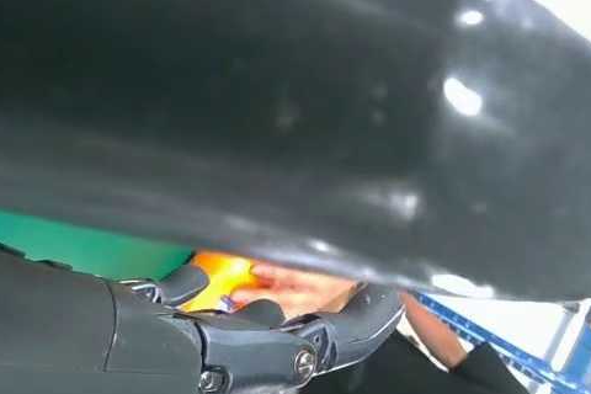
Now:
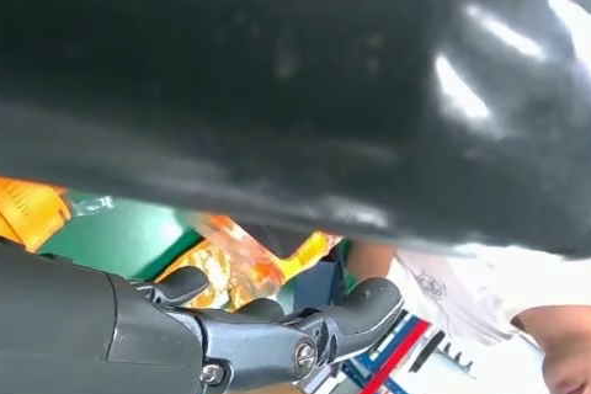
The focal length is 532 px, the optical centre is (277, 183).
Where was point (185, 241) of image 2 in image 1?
hidden
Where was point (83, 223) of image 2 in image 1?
hidden
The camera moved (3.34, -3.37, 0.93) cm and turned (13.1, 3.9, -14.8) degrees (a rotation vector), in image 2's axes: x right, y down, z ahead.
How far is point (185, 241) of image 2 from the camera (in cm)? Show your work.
In image 1: hidden, so can't triangulate
Depth ~ 48.2 cm
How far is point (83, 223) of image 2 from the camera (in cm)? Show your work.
In image 1: hidden, so can't triangulate
Depth ~ 36.7 cm
